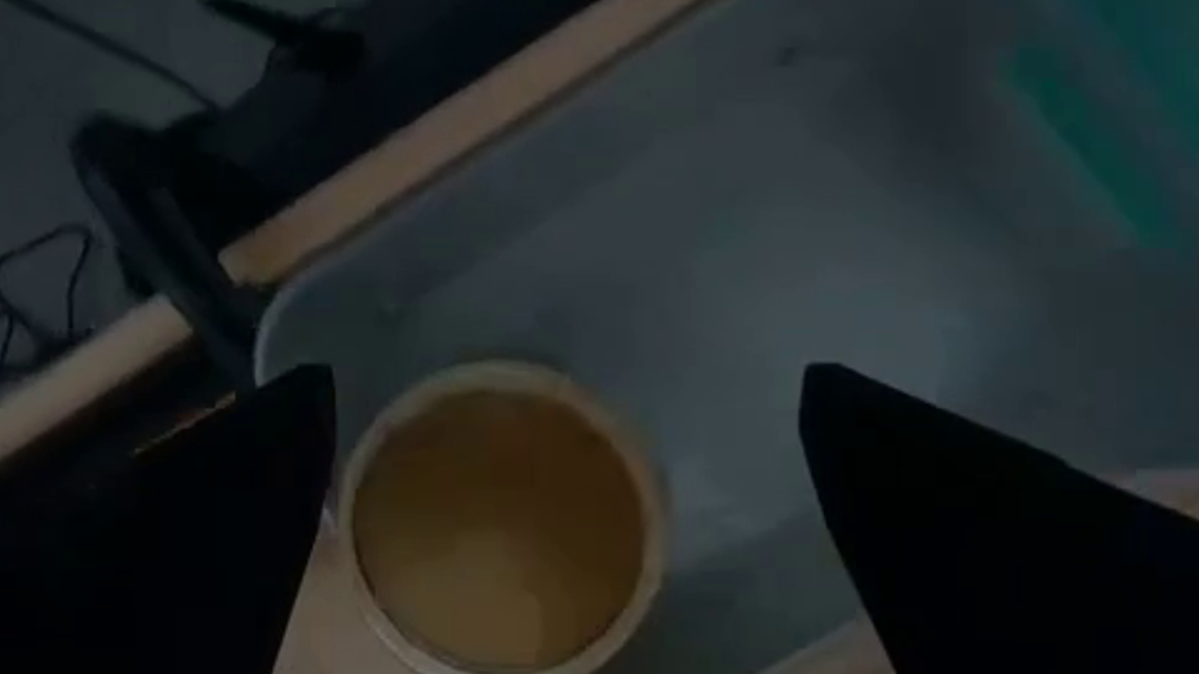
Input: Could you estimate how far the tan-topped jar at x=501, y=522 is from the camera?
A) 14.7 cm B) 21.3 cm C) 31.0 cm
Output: A) 14.7 cm
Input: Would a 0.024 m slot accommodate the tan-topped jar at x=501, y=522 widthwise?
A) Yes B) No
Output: B) No
